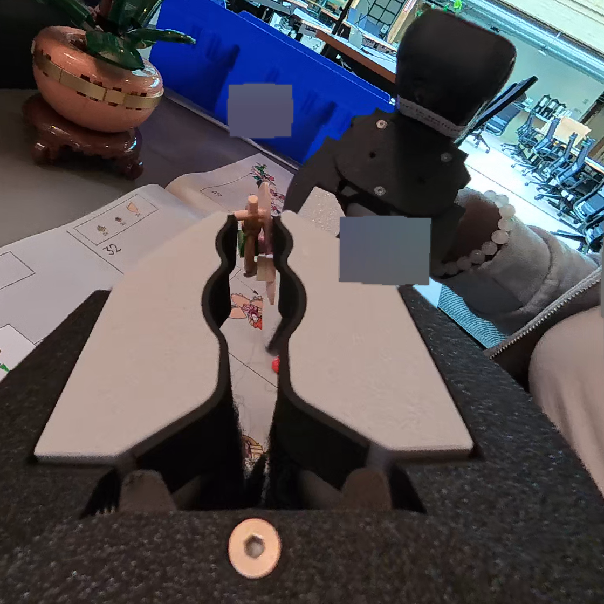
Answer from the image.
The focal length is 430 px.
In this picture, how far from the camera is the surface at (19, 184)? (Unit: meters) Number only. 0.230
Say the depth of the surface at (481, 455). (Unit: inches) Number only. 2.7
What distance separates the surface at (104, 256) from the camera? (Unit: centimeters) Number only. 22.5
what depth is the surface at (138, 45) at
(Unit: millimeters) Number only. 257
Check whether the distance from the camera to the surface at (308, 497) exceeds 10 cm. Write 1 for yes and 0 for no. 1
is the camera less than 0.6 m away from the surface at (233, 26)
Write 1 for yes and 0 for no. 1
